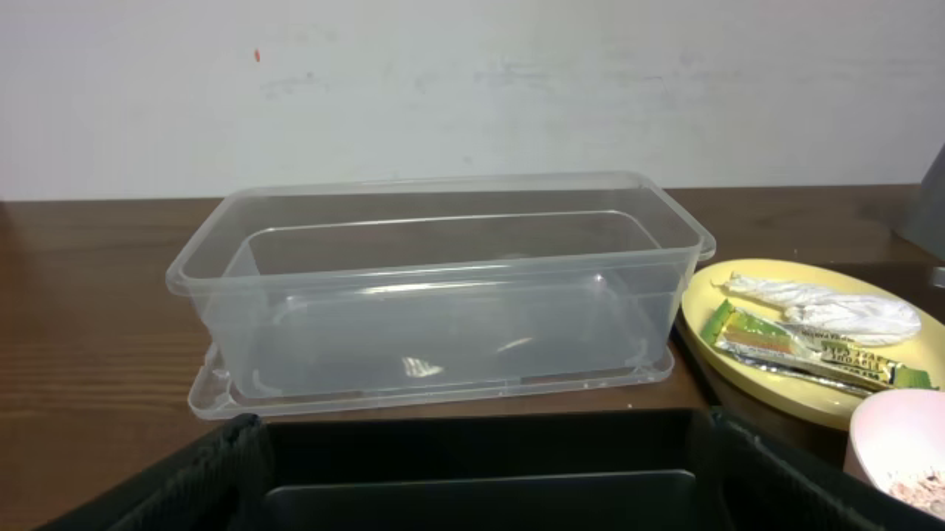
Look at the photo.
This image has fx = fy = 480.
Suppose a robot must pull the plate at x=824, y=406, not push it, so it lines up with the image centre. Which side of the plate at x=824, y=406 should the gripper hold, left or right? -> Left.
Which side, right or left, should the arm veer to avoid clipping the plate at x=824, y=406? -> Left.
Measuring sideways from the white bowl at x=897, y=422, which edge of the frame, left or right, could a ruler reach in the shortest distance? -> Right.
